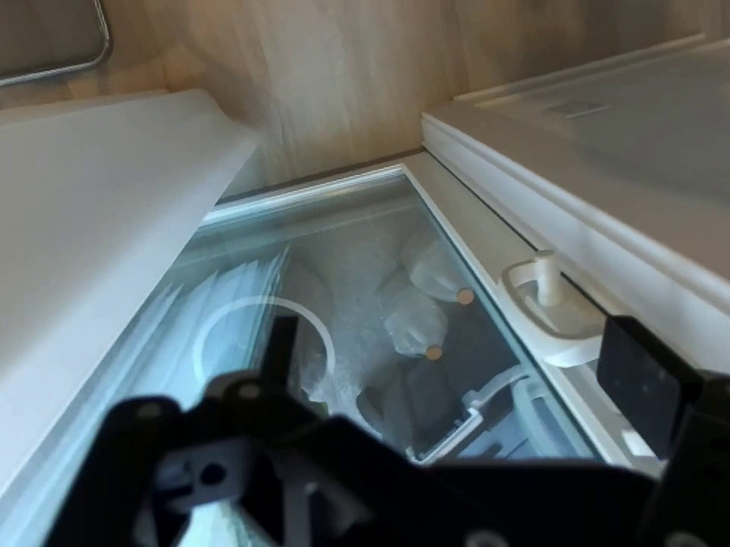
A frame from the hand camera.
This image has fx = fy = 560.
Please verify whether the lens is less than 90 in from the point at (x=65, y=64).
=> Yes
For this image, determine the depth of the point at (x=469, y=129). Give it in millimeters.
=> About 1003 mm
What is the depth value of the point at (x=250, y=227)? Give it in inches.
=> About 56.2 in
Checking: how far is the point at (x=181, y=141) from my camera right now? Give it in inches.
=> About 35.0 in
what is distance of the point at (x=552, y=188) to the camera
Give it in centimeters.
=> About 59.1 cm
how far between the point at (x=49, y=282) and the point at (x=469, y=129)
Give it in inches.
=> About 30.7 in
